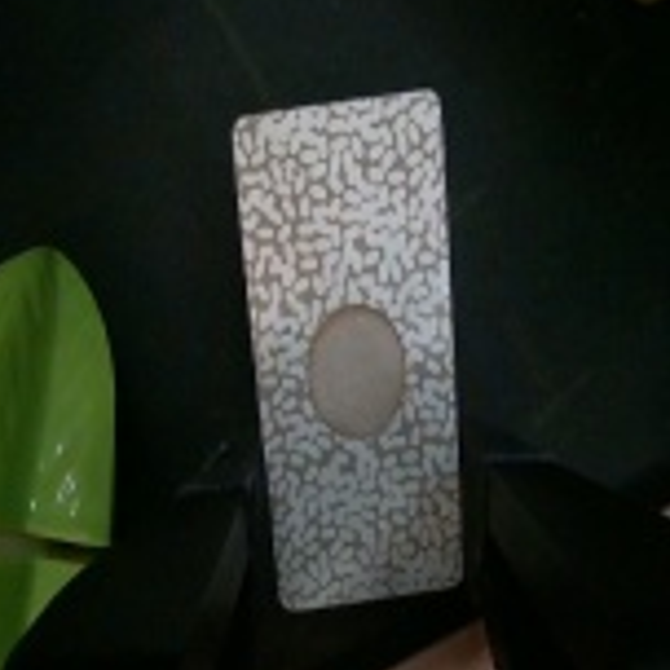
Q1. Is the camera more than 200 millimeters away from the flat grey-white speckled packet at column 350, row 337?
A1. no

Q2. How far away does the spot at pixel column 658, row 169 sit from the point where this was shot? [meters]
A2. Relative to the camera, the spot at pixel column 658, row 169 sits at a depth of 0.16 meters.

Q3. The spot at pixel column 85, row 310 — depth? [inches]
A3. Along the camera's viewing axis, the spot at pixel column 85, row 310 is 6 inches out.

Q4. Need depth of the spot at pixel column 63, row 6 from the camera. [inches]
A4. The spot at pixel column 63, row 6 is at a depth of 6 inches.

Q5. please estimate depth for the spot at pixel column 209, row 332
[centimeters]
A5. Measured from the camera, the spot at pixel column 209, row 332 is 16 centimeters away.

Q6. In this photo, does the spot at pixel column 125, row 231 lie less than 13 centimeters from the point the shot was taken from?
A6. no

